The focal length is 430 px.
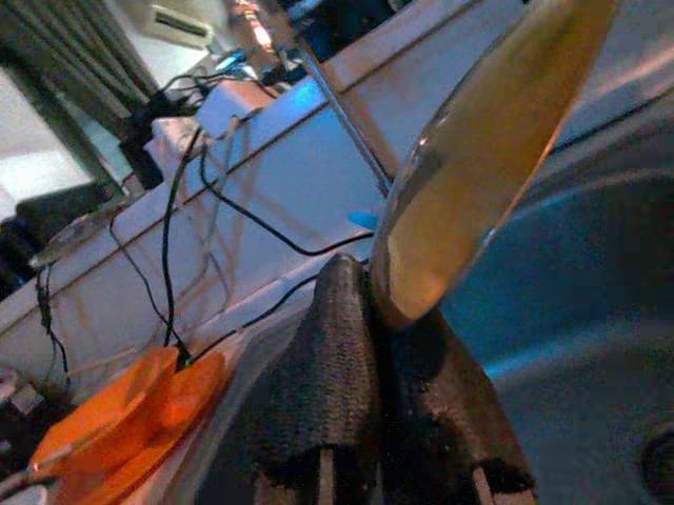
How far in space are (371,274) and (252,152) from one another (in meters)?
0.478

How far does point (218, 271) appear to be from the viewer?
0.605 metres

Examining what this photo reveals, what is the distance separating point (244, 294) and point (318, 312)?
56.5cm

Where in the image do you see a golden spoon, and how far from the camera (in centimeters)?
(490, 146), 5.9 centimeters

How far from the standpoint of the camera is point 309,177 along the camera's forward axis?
53.2 cm

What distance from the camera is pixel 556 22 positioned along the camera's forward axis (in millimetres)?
56

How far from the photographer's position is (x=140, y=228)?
57.8 centimetres

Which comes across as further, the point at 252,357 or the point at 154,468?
the point at 252,357

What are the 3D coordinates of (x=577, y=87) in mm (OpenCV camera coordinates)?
(33, -22, 58)

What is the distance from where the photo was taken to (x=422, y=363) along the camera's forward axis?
6.5cm

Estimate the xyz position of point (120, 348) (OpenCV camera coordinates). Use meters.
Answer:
(-0.346, 0.165, 0.670)

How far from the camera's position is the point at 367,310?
7.4cm

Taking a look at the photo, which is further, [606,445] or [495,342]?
[495,342]

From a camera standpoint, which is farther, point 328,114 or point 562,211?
point 328,114

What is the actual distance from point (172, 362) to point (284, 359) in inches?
17.97

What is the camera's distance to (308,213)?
1.803 ft

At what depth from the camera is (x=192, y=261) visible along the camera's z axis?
0.595 metres

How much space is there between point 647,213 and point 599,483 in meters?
0.234
